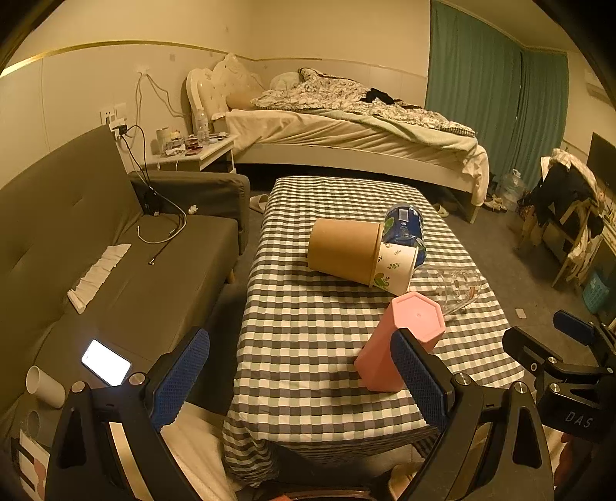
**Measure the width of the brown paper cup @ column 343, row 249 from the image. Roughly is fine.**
Approx. 86 mm

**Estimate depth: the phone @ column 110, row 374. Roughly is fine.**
Approx. 355 mm

